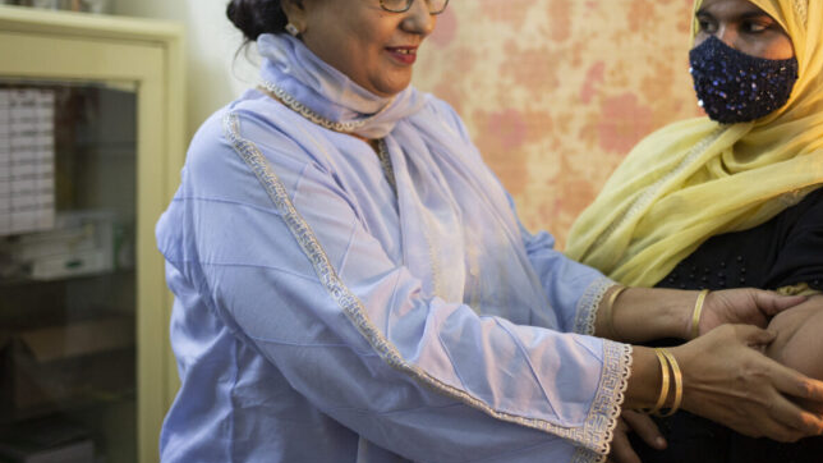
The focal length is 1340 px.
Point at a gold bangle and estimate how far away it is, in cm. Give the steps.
Pixel: (662, 383)
Edge pixels: (658, 412), (662, 351)
Apparent size = √((662 - 658)² + (412 - 351)²) = 61 px
Physical size ≈ 7.6 cm
Distance = focal length × physical size / apparent size = 1340 × 7.6 / 61 = 167.0 cm
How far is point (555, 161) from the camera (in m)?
2.246
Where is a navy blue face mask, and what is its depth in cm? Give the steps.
Pixel: (739, 82)
Edge pixels: (692, 72), (789, 92)
Apparent size = √((789 - 692)² + (92 - 72)²) = 99 px
Physical size ≈ 12.9 cm
Distance = focal length × physical size / apparent size = 1340 × 12.9 / 99 = 174.6 cm
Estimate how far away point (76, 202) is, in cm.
287.6
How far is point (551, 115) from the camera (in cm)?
224.9
